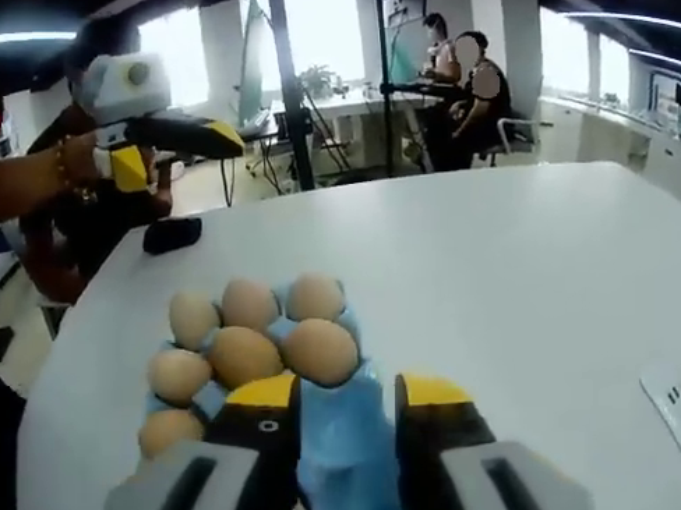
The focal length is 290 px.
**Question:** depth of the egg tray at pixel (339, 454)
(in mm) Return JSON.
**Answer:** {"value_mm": 120}

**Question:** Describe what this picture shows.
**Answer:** A gripper with yellow-tipped jaws is held over a blue tray of eggs on a white table, with another gripper held up at the left and people in the bright room behind.

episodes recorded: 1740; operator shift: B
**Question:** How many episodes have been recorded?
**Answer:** 1740 episodes have been recorded.

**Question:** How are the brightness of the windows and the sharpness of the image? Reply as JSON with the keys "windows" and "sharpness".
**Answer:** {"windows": "very bright, washed out", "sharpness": "somewhat blurry"}

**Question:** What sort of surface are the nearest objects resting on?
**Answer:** A smooth white tabletop

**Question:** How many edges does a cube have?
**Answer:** Twelve edges

